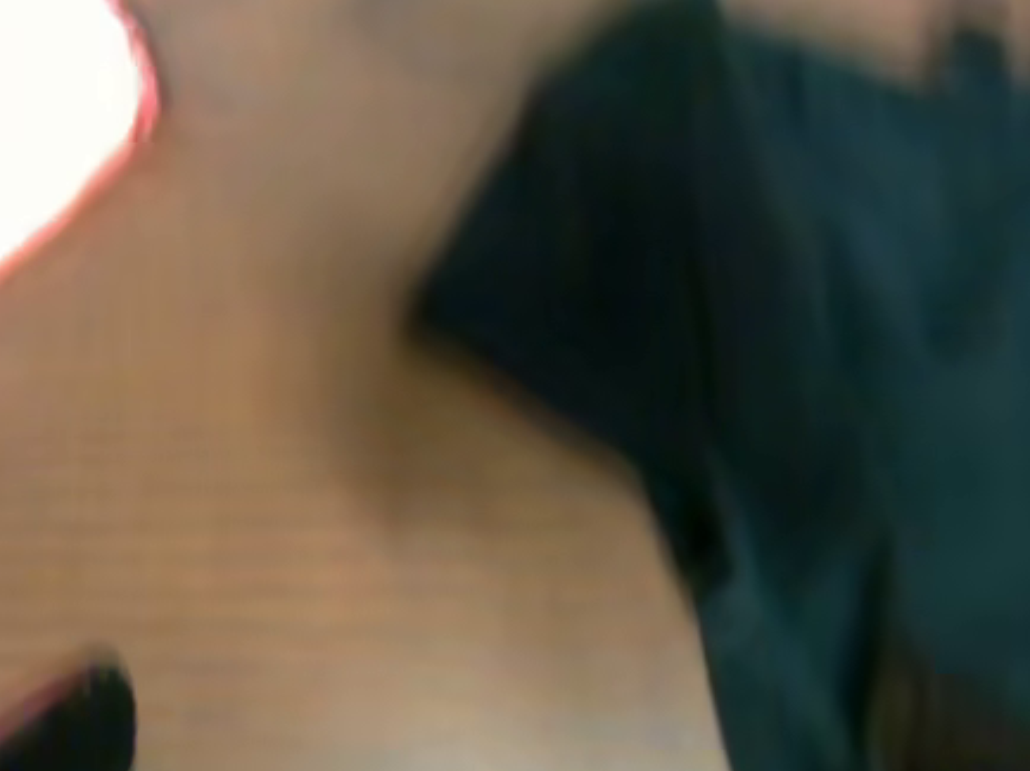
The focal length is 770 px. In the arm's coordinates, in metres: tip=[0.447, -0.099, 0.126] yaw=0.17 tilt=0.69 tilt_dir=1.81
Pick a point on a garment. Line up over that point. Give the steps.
Garment: pixel (855, 290)
Spot straight below the gripper: (506, 637)
Gap right in the picture ≈ 0.109 m
Gap up in the picture ≈ 0.106 m
Picture right, in the arm's axes = (cos(yaw), sin(yaw)) = (cos(0.17), sin(0.17)) = (0.986, 0.169)
Picture up, in the arm's axes = (-sin(yaw), cos(yaw)) = (-0.169, 0.986)
Move = gap right × picture right + gap up × picture up = 0.109 × (0.986, 0.169) + 0.106 × (-0.169, 0.986) = (0.090, 0.123) m
Target = tip + move = (0.447, -0.099) + (0.090, 0.123) = (0.537, 0.024) m
Distance to move = √(0.090² + 0.123²) = 0.152 m
Lined up before the move (within 0.02 m)? 0.152 ≥ 0.02, so no
